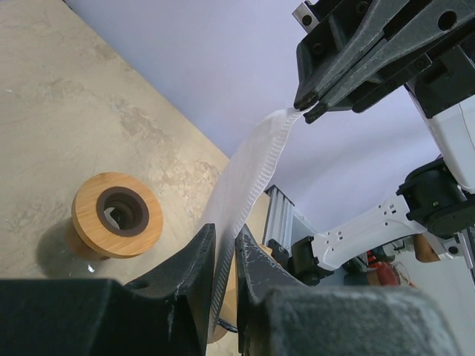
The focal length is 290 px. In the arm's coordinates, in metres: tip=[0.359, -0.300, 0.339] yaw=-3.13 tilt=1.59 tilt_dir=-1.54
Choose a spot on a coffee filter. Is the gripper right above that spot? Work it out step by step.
Coffee filter: at (249, 167)
Going straight down, the gripper lands at: (38, 352)
Gap right in the image ≈ -0.009 m, after correcting for the viewing angle (in raw pixels, the point is right of the landing spot)
Gap up in the image ≈ 0.016 m
Image right, in the arm's axes = (cos(yaw), sin(yaw)) = (cos(-3.13), sin(-3.13)) = (-1.000, -0.012)
Image up, in the arm's axes = (-sin(yaw), cos(yaw)) = (0.012, -1.000)
Move = gap right × image right + gap up × image up = -0.009 × (-1.000, -0.012) + 0.016 × (0.012, -1.000) = (0.009, -0.016) m
Goal = tip + move = (0.359, -0.300) + (0.009, -0.016) = (0.368, -0.316) m
Distance to move = √(0.009² + (-0.016)²) = 0.018 m
Lined up (within 0.02 m)? 0.018 < 0.02, so yes
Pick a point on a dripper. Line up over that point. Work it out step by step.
Dripper: at (117, 215)
Going straight down, the gripper lands at: (38, 352)
Gap right in the image ≈ 0.000 m
Gap up in the image ≈ 0.122 m
Image right, in the arm's axes = (cos(yaw), sin(yaw)) = (cos(-3.13), sin(-3.13)) = (-1.000, -0.012)
Image up, in the arm's axes = (-sin(yaw), cos(yaw)) = (0.012, -1.000)
Move = gap right × image right + gap up × image up = 0.000 × (-1.000, -0.012) + 0.122 × (0.012, -1.000) = (0.001, -0.122) m
Goal = tip + move = (0.359, -0.300) + (0.001, -0.122) = (0.360, -0.422) m
Distance to move = √(0.001² + (-0.122)²) = 0.122 m
Lined up already (within 0.02 m)? 0.122 ≥ 0.02, so no
